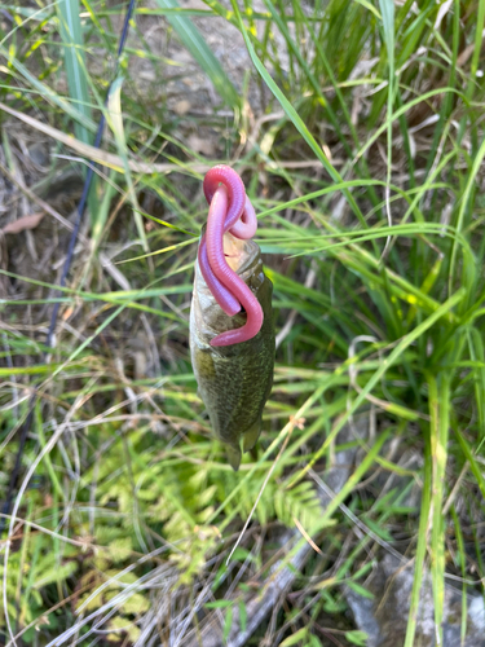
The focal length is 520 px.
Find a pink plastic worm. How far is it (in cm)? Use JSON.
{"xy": [214, 256], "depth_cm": 22.8}
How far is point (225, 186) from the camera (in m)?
0.237
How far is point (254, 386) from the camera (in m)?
0.313
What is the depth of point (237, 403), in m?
0.327
